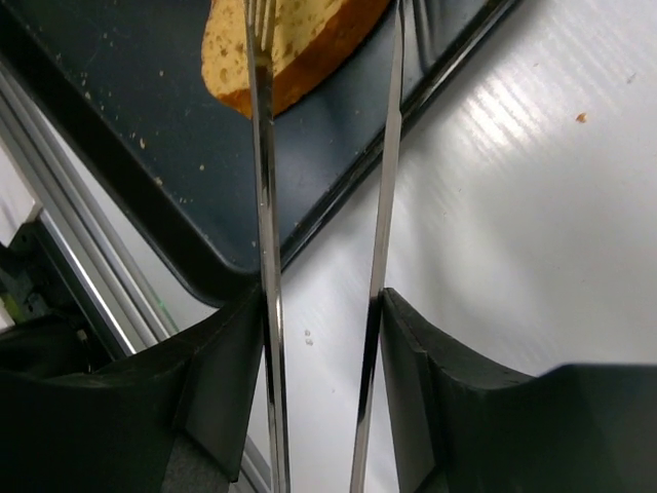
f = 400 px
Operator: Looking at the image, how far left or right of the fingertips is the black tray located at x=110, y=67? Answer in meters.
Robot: left by 0.139
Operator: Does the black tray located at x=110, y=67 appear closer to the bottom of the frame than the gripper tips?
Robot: no
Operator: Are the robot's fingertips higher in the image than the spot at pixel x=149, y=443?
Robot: yes
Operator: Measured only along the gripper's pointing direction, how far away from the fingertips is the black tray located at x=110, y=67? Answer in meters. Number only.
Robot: 0.164
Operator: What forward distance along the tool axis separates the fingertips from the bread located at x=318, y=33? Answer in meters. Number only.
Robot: 0.090
